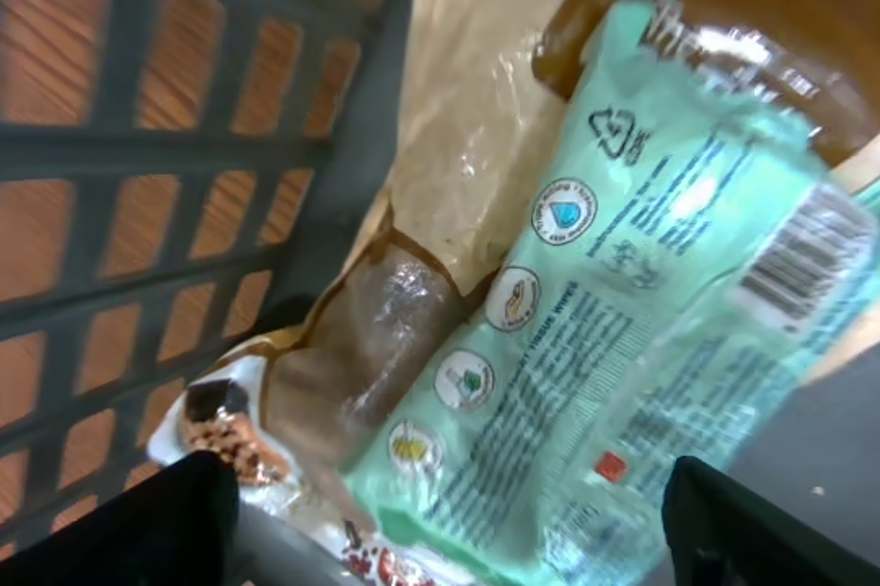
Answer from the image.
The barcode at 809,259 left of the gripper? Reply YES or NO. NO
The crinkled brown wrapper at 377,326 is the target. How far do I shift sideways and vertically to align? 0.6 in to the left / 0.2 in up
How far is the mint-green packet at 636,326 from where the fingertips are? Approx. 2.0 in
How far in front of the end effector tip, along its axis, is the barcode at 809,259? Approx. 0.9 in
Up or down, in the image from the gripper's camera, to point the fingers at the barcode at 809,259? Up
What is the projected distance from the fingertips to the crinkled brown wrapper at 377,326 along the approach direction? Approx. 1.8 in
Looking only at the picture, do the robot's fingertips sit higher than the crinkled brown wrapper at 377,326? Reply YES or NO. NO
